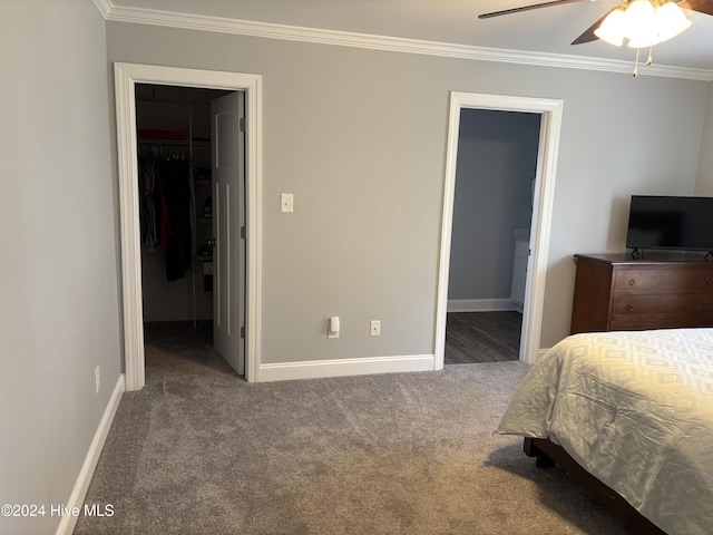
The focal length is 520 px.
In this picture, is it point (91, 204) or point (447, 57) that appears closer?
point (91, 204)

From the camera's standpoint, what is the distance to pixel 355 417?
316 centimetres

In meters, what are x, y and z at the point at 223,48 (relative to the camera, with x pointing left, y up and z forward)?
(0.82, 1.35, 3.23)

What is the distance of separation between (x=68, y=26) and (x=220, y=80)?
3.60ft

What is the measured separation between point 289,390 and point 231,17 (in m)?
2.37

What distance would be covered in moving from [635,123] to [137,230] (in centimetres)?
374

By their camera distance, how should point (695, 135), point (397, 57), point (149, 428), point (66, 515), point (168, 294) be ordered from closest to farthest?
point (66, 515), point (149, 428), point (397, 57), point (695, 135), point (168, 294)

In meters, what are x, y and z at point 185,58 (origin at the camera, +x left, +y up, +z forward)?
(1.04, 1.27, 3.19)

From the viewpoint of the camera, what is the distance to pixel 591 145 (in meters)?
4.01

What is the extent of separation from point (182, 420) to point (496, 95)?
9.82ft

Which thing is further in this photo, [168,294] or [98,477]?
[168,294]

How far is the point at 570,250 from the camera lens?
4113 mm

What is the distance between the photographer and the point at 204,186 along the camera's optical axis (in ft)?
16.1

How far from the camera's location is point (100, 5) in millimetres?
2818

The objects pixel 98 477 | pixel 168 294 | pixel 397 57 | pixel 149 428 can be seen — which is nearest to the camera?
pixel 98 477

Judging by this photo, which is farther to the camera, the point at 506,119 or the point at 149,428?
the point at 506,119

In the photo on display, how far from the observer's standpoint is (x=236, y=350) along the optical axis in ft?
12.3

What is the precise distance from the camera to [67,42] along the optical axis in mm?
2211

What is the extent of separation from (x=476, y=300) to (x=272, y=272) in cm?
302

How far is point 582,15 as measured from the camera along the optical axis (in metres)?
2.78

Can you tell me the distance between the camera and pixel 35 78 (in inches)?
69.8

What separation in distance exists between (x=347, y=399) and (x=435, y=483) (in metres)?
1.02

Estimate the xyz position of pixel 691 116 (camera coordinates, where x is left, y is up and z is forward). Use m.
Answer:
(-2.66, 1.20, 4.15)
